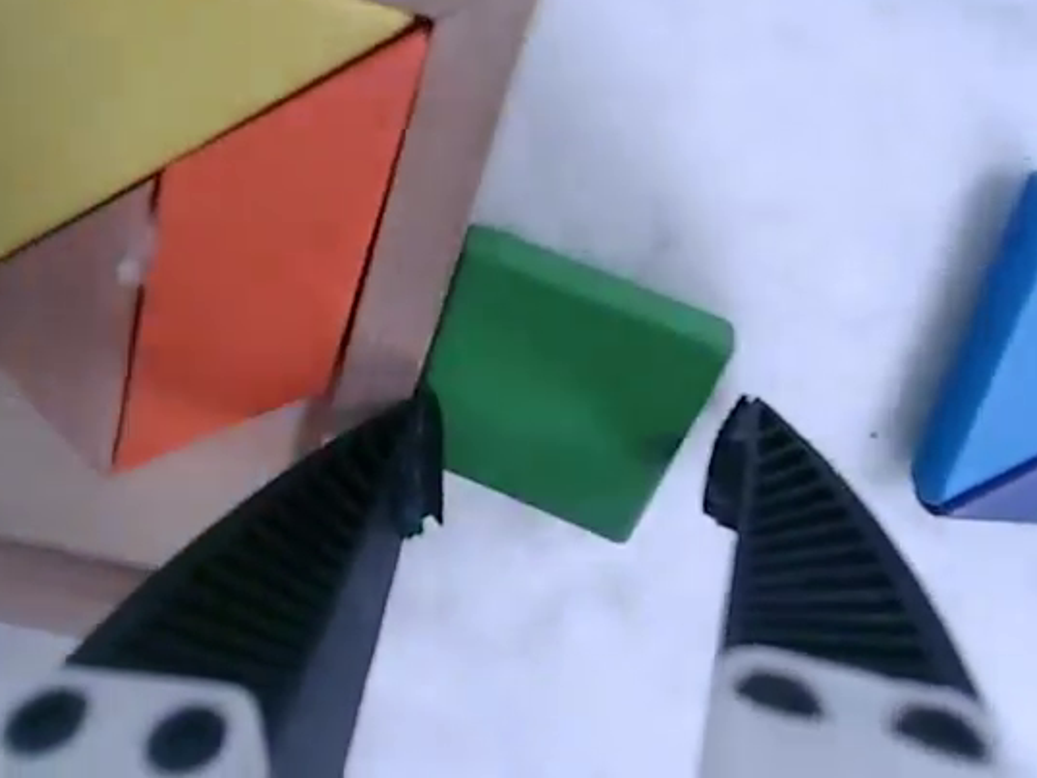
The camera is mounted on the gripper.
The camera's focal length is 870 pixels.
Q1. Please tell me the depth of the blue triangle as seen from the camera. In inches, please. Round it.
A1. Approximately 5 inches.

Q2. Please tell me the depth of the green square as seen from the camera. In inches, please. Round it.
A2. Approximately 5 inches.

